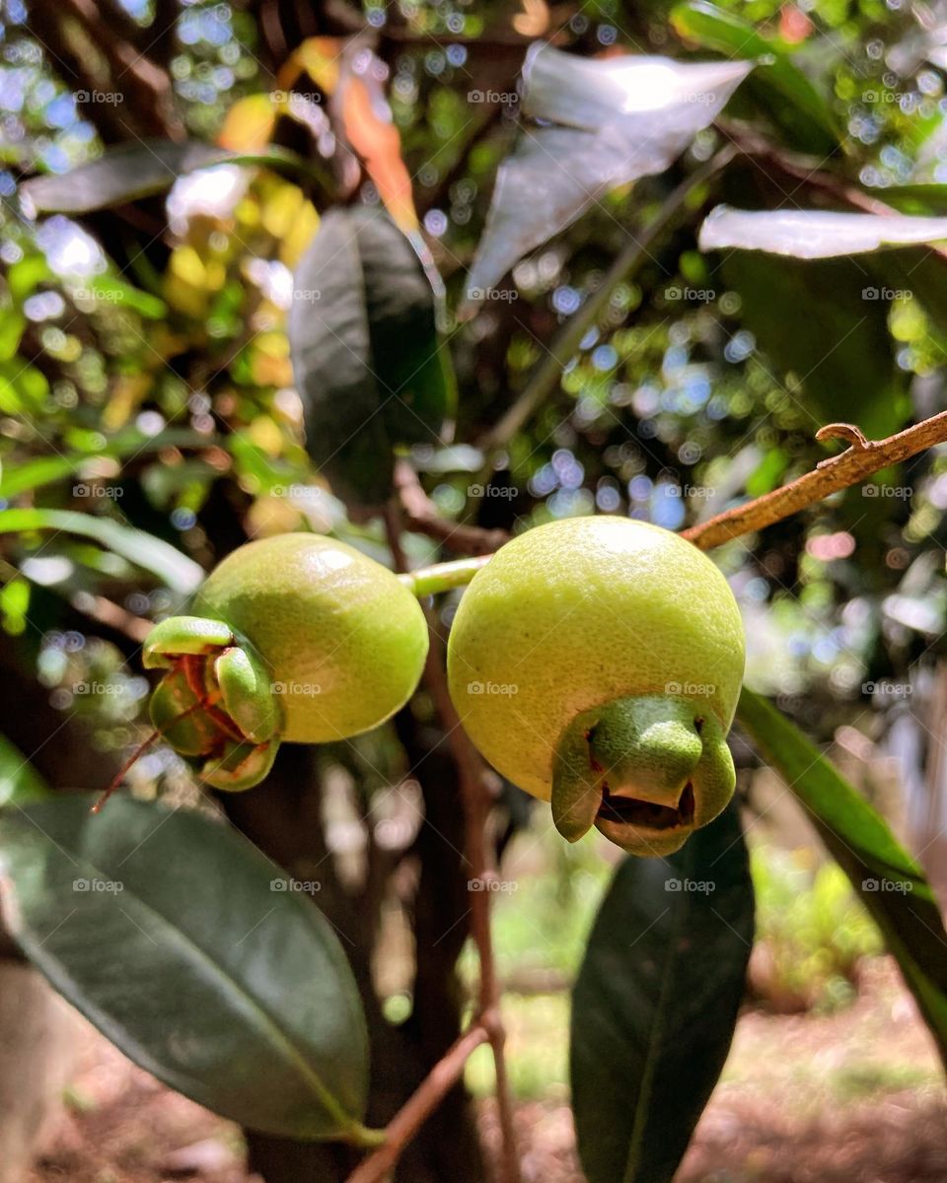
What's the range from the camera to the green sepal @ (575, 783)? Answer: ~5.9 in.
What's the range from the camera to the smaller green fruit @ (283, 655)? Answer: ~6.6 in.
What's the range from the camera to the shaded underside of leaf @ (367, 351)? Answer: ~9.1 in.
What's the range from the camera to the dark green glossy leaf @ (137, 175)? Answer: ~10.3 in.
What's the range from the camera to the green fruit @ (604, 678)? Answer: ~6.0 in.
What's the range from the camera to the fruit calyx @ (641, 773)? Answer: ~5.7 in.
